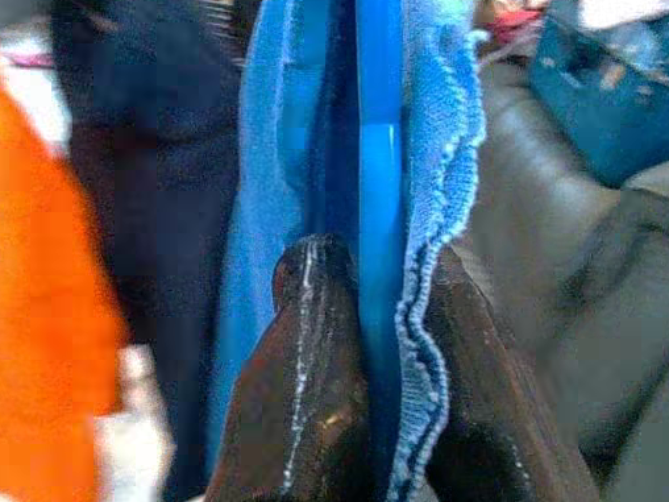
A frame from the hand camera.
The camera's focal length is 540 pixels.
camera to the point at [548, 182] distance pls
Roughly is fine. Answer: 93 centimetres
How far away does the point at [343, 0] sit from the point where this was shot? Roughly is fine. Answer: 10 centimetres
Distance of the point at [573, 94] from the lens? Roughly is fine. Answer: 100 centimetres
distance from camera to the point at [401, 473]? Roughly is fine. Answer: 6 centimetres
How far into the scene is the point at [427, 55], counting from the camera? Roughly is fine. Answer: 8 centimetres
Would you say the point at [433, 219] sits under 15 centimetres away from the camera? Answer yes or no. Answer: yes
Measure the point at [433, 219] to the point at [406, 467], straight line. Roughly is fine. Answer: 3 centimetres
